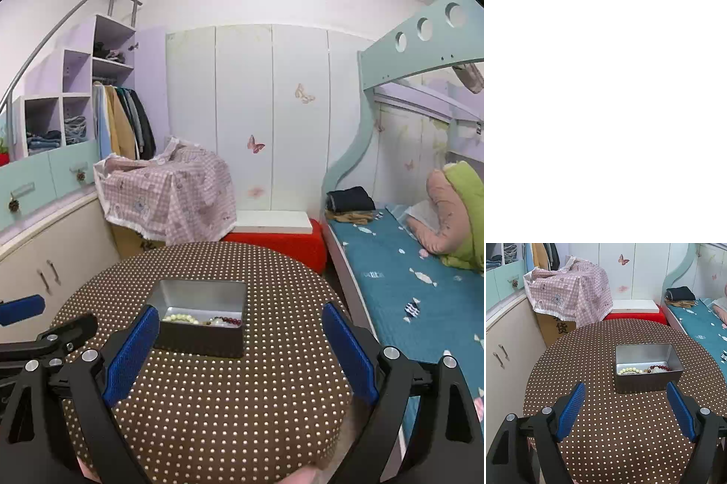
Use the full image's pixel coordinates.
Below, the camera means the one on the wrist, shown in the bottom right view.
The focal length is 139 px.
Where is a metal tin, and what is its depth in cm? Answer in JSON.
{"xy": [648, 383], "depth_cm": 29.0}
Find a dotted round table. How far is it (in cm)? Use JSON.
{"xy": [604, 421], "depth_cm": 25.2}
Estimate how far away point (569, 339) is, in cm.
46.5
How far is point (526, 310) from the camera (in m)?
0.807
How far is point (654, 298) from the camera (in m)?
1.690
